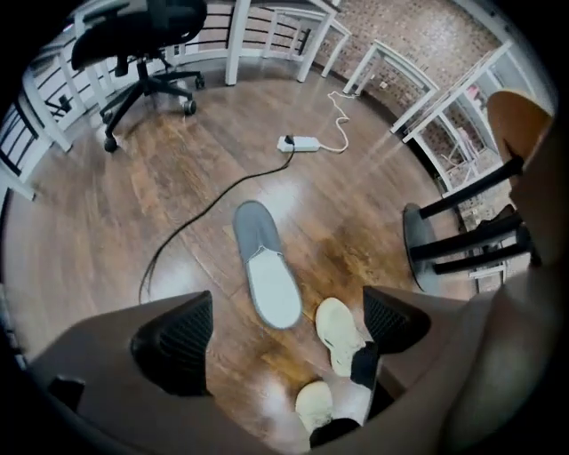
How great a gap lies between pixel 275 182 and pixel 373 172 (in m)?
0.509

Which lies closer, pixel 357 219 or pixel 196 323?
pixel 196 323

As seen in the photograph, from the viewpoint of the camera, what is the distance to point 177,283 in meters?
0.224

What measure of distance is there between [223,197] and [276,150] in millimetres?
243

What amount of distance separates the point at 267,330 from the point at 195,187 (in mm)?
383

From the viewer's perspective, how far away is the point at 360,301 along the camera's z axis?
340mm

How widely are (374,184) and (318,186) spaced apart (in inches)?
12.46

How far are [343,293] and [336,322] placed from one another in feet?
0.265

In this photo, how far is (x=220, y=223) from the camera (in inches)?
11.42

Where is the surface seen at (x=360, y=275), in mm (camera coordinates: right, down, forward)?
(222, 147, 365)

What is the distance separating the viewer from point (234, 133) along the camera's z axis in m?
0.387

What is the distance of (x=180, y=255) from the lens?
0.242 m

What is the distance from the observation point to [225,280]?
259 mm

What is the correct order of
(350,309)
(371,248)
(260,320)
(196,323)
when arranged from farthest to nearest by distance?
(371,248) > (350,309) > (260,320) > (196,323)

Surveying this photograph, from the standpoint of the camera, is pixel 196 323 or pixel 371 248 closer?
pixel 196 323

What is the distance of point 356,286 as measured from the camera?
35.0 cm

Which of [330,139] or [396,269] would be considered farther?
[330,139]

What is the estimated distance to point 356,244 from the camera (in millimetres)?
391

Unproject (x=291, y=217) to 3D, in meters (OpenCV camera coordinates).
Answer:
(0.011, -0.025, 0.353)

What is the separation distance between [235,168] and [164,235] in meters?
0.250

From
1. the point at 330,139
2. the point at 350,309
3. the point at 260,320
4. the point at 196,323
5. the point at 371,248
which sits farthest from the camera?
the point at 330,139

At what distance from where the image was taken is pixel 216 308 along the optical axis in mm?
236

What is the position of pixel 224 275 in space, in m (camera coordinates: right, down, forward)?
(-0.133, 0.103, 0.261)
